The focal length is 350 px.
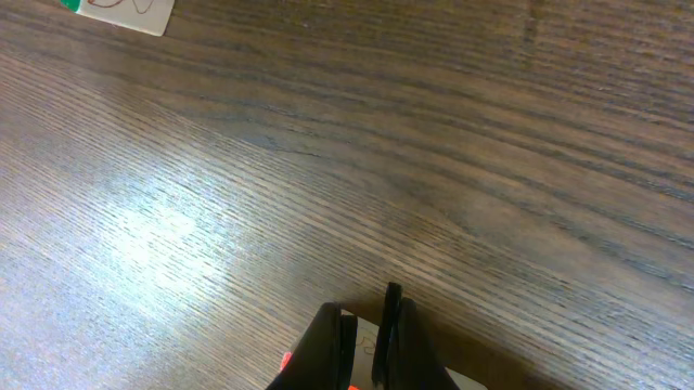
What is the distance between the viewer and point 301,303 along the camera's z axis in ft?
0.43

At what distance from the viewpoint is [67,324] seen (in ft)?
0.62

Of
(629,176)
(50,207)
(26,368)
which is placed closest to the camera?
(629,176)

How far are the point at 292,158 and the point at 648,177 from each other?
100mm

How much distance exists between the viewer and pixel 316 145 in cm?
11.7

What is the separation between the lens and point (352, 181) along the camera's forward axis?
0.378 feet

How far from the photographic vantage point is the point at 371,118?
0.11 metres

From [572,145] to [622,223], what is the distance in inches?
0.95

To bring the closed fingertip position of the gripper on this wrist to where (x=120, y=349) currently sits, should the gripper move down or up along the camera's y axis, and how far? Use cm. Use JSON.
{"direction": "down", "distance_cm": 4.4}

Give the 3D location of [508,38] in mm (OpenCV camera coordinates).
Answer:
(43, -41, 92)

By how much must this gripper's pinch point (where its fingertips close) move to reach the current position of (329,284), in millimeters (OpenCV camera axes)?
(-5, -3, 31)

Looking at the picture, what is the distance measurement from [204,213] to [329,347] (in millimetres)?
93

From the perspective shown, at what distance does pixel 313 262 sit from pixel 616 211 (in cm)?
9.1

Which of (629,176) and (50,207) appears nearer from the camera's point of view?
(629,176)

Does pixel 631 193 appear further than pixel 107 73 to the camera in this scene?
No

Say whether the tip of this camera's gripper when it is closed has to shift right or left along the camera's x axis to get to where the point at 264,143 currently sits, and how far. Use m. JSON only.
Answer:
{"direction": "left", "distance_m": 0.028}

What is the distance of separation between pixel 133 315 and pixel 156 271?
0.03 m

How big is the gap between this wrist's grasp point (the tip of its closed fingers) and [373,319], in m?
0.03

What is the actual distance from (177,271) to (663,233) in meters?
0.17

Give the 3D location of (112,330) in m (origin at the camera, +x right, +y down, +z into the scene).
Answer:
(-0.117, 0.069, 0.177)

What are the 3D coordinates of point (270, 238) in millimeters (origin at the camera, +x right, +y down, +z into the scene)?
(-27, 17, 131)

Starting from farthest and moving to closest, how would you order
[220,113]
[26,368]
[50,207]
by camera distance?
1. [26,368]
2. [50,207]
3. [220,113]

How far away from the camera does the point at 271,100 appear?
12.0cm

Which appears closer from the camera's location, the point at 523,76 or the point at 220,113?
the point at 523,76

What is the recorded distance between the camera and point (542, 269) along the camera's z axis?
0.326 feet

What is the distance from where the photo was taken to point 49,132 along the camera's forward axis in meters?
0.17

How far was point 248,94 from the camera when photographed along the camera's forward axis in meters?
0.12
